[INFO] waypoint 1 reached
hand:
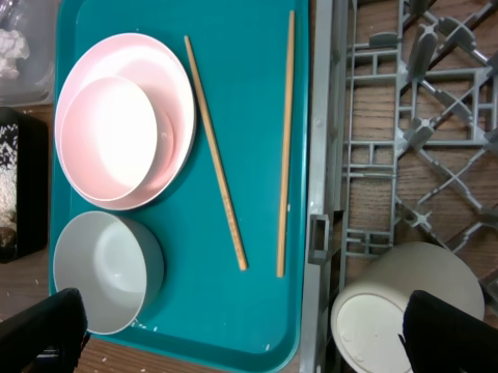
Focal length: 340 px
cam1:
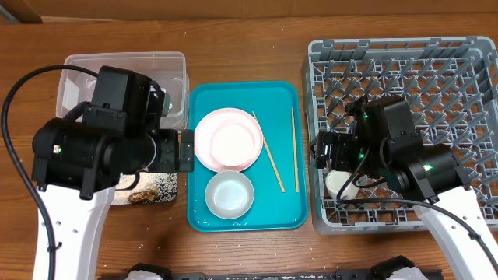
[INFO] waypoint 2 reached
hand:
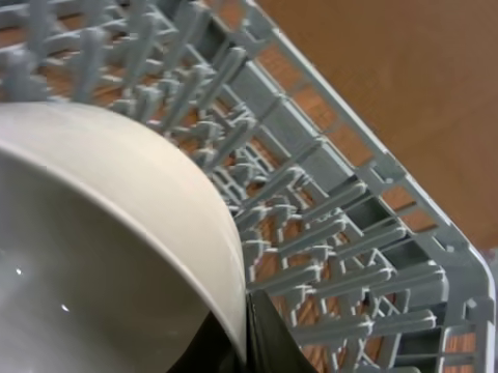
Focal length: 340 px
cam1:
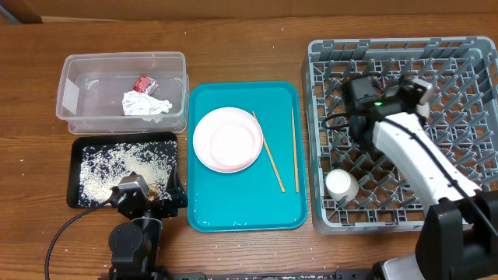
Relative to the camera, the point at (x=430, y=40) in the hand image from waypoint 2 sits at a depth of four hundred twelve millimetres.
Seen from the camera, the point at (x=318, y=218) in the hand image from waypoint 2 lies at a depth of three hundred forty-six millimetres.
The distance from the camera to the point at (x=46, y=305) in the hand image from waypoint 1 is seventy-nine millimetres.
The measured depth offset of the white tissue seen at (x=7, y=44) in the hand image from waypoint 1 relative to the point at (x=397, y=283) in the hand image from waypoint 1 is two hundred twenty-eight millimetres.
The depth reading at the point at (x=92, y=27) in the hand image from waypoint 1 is three hundred ninety-three millimetres.
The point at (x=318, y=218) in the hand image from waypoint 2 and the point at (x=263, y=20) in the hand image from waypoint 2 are two hundred one millimetres apart.
